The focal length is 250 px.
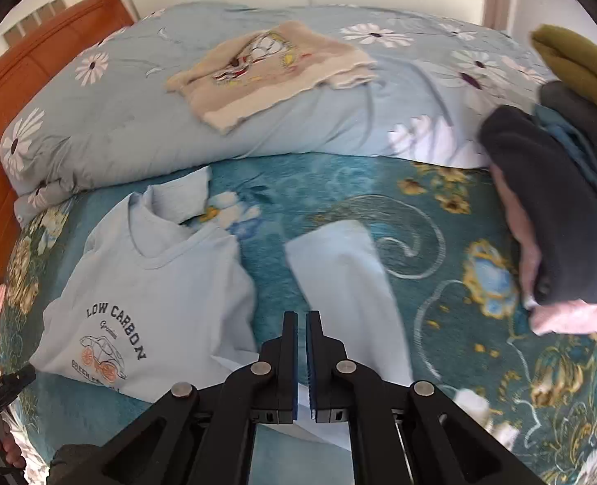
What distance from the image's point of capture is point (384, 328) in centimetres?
19.6

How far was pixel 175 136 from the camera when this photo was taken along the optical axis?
339mm

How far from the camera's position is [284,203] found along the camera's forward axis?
0.289 m

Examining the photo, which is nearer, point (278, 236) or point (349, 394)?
point (349, 394)

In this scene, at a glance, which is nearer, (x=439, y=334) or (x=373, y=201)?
(x=439, y=334)

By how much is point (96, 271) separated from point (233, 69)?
1.488 feet

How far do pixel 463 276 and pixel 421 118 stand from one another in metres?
0.205

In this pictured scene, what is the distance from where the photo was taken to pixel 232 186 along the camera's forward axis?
31.9cm

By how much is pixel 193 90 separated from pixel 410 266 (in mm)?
494

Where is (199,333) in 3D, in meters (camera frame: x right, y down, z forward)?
(-0.095, 0.087, 0.218)

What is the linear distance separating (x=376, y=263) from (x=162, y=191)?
1.018 ft

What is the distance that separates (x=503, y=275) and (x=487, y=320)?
0.180 feet

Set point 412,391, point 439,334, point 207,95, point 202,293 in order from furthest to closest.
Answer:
1. point 207,95
2. point 202,293
3. point 439,334
4. point 412,391

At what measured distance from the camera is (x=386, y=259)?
9.32 inches

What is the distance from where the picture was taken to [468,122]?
0.247 m

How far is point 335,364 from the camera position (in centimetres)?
8.1

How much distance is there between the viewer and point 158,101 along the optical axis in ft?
1.516

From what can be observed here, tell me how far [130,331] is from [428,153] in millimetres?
414

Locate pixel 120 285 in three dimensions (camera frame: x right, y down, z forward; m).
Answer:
(-0.220, 0.050, 0.253)

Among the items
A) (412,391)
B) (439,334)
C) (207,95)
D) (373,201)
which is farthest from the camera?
(207,95)

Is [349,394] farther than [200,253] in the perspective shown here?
No

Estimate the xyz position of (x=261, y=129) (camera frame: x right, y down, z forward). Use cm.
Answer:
(-4.9, -14.9, 30.9)

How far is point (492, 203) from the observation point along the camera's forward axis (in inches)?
9.44
